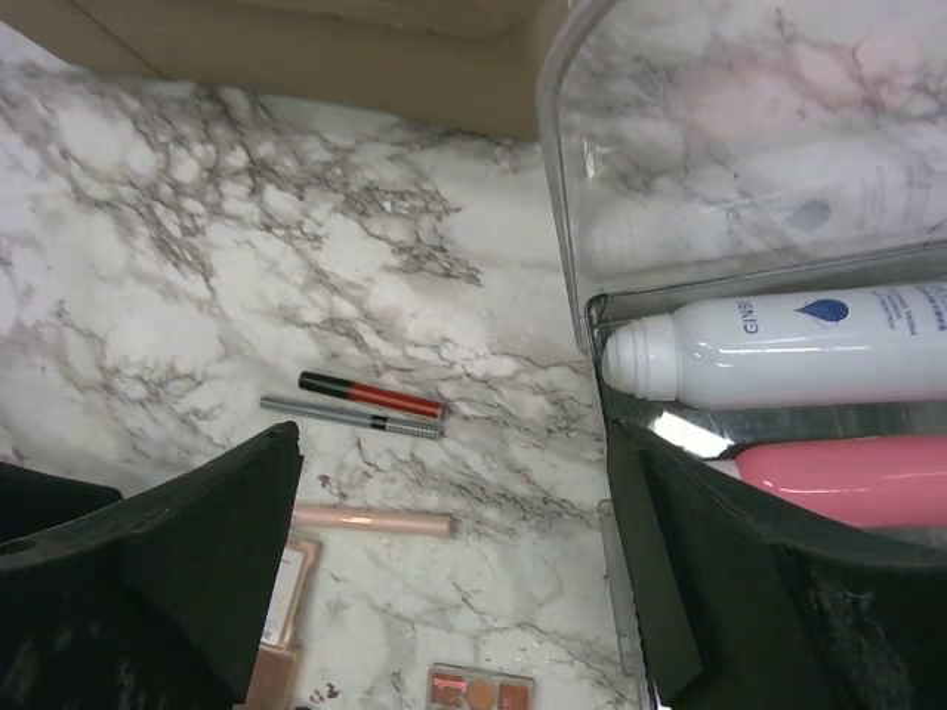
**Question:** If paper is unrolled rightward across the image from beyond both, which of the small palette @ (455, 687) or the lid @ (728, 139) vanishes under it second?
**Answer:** the lid

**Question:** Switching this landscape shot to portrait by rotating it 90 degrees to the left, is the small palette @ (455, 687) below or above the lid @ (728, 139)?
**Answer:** below

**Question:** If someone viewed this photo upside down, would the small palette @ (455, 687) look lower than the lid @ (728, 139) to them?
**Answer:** no

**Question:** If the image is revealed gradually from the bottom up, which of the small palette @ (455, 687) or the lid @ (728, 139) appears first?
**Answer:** the small palette

